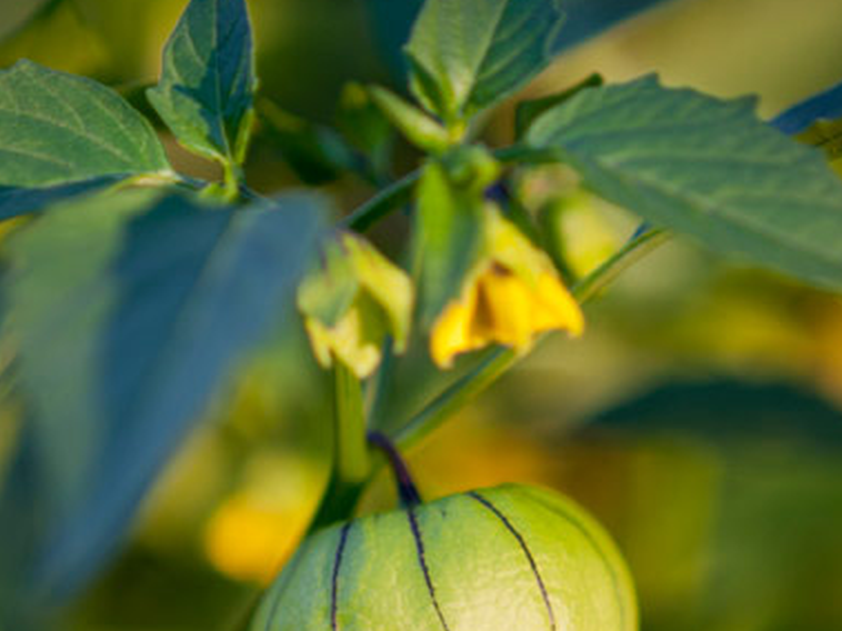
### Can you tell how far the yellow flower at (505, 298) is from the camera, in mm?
180 millimetres

